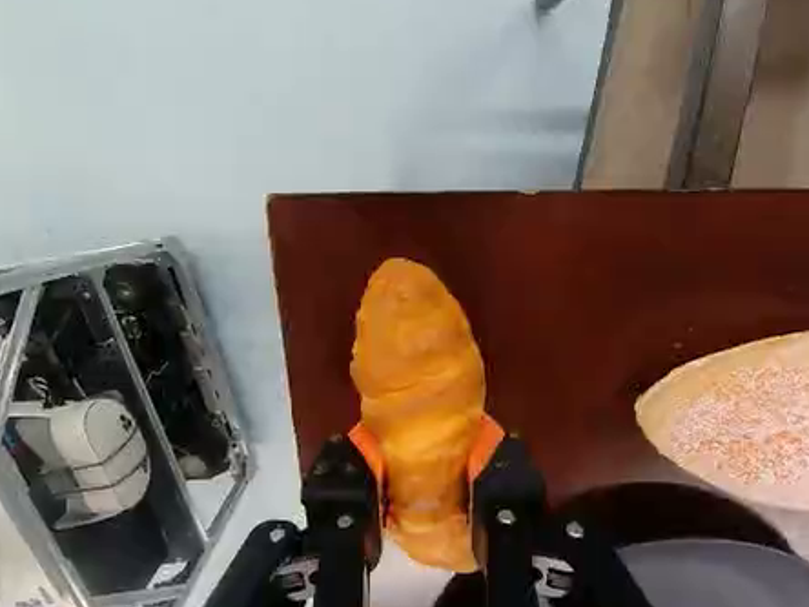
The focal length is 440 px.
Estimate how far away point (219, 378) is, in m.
0.973
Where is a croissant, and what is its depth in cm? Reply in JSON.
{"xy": [418, 349], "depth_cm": 14.7}
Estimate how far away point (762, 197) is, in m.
0.171
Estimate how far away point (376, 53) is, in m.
0.791
